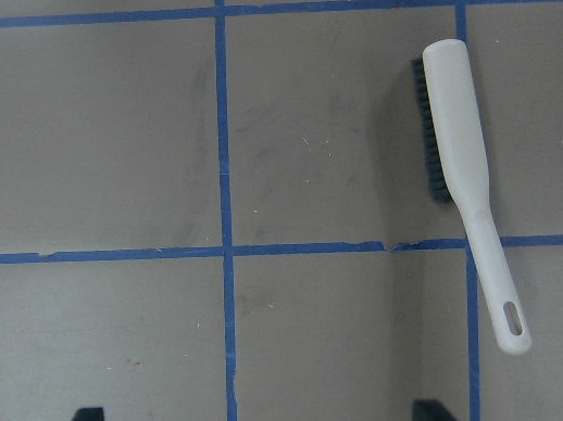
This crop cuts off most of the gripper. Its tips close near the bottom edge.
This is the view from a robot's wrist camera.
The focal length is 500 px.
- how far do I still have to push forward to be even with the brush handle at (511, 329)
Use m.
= 0.247
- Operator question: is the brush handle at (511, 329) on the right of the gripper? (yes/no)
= yes
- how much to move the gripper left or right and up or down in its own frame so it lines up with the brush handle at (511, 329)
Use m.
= right: 0.224, down: 0.045
